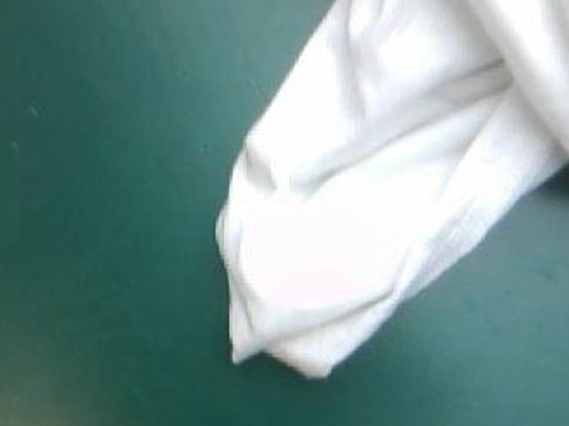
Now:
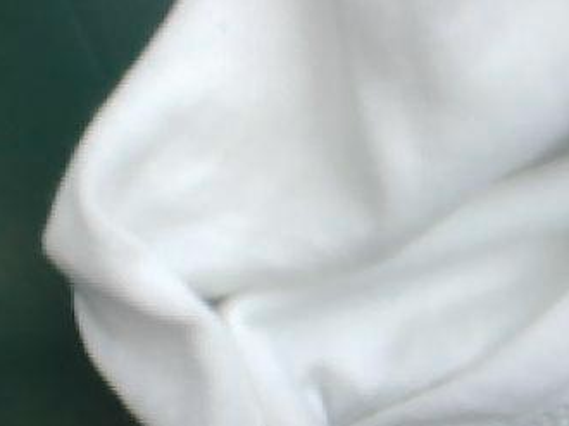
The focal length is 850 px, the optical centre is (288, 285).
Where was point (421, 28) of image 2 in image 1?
[381, 54]
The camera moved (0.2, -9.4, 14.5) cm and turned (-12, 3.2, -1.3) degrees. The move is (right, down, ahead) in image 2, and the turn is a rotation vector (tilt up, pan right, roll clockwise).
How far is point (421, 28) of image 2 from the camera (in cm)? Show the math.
In image 1: (381, 54)
Lens distortion: small
Without the rotation = (381, 54) rotated by (12, -3.2, 1.3) degrees = (347, -148)
Disparity in y = -148 - 28 = -176 px
Pixels from centre = -148 - 285 = -433 px
Depth = (focal length * move down - pixels from centre * move ahead) / disparity = (850 * (-9.4) - (-433) * 14.5) / (-176) = (-7990 - (-6278.5)) / (-176) = -1711.5 / (-176) = 9.7 cm
